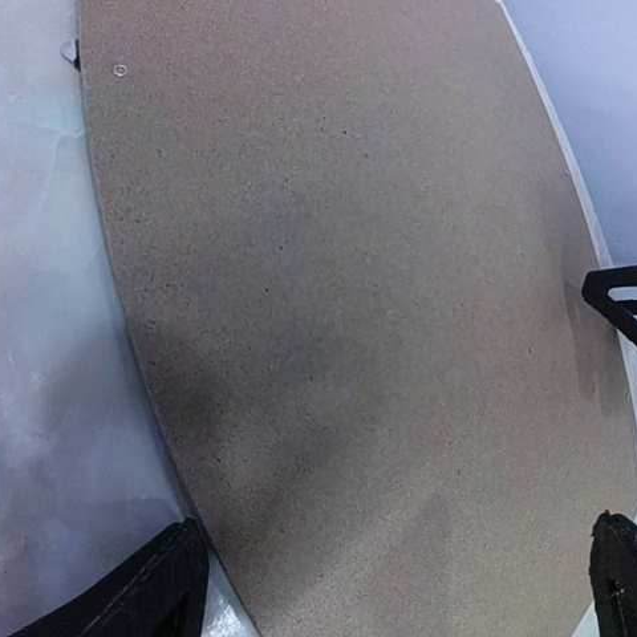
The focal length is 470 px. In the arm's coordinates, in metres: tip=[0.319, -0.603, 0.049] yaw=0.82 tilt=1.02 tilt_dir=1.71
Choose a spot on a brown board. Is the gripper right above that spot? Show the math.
Brown board: pixel (352, 252)
Going straight down, the gripper lands at: (308, 532)
Gap right in the picture: about 0.014 m
Gap up in the picture: about 0.083 m
Picture right, in the arm's axes = (cos(yaw), sin(yaw)) = (cos(0.82), sin(0.82)) = (0.682, 0.731)
Picture up, in the arm's axes = (-sin(yaw), cos(yaw)) = (-0.731, 0.682)
Move = gap right * picture right + gap up * picture up = 0.014 * (0.682, 0.731) + 0.083 * (-0.731, 0.682) = (-0.051, 0.067) m
Target = tip + move = (0.319, -0.603) + (-0.051, 0.067) = (0.268, -0.536) m
Distance to move = sqrt((-0.051)^2 + 0.067^2) = 0.084 m
Lined up (within 0.02 m)? 0.084 >= 0.02, so no
